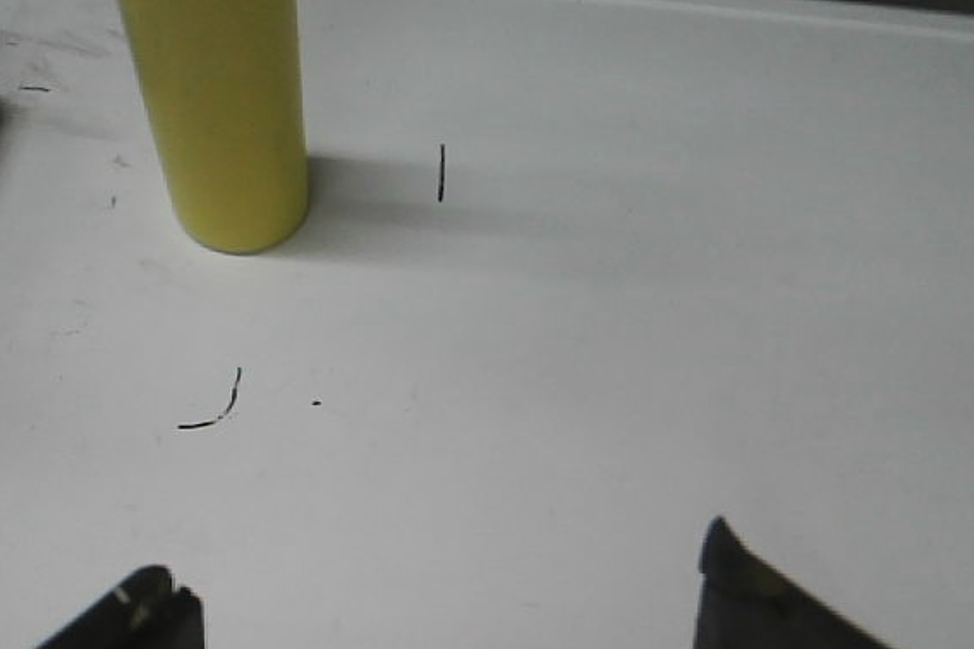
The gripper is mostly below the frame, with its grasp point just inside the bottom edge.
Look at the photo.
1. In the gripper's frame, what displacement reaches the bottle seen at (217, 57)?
left: 3.1 inches, up: 2.9 inches, forward: 8.6 inches
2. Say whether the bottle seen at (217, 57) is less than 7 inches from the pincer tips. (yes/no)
no
